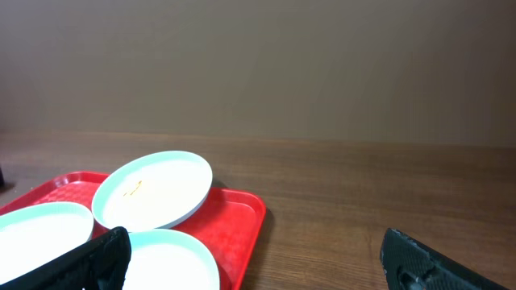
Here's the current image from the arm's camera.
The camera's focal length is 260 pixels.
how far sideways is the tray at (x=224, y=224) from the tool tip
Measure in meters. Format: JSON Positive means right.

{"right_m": -0.045}

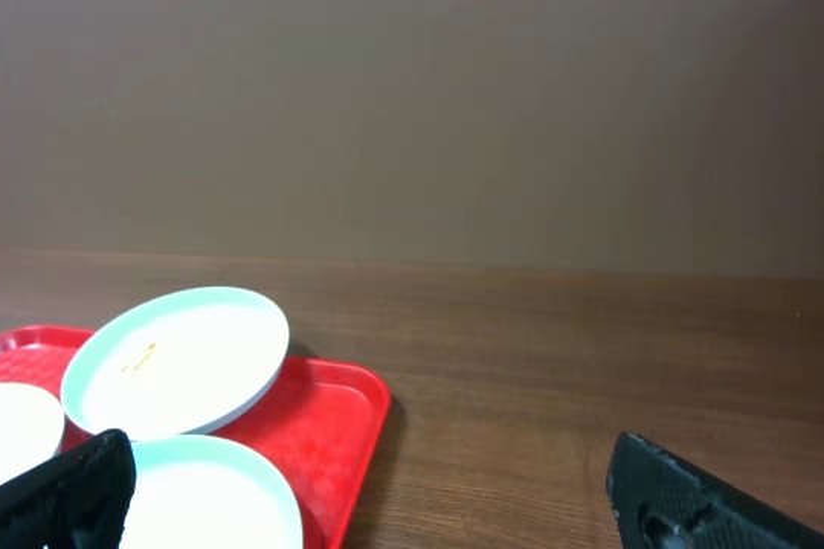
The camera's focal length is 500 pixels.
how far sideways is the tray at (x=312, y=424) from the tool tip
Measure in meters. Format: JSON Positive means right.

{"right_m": -0.045}

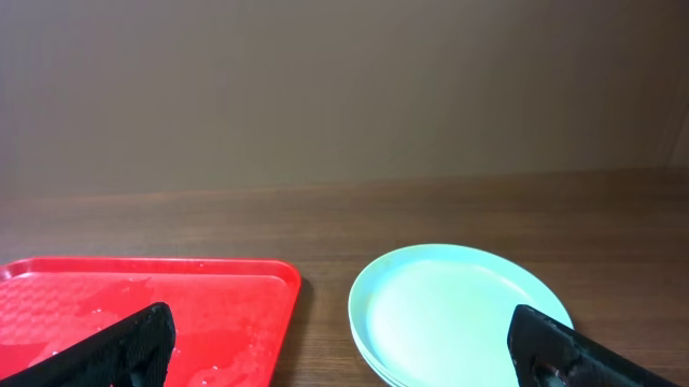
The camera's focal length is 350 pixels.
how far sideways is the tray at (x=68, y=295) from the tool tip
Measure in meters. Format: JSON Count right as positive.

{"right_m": -0.316}

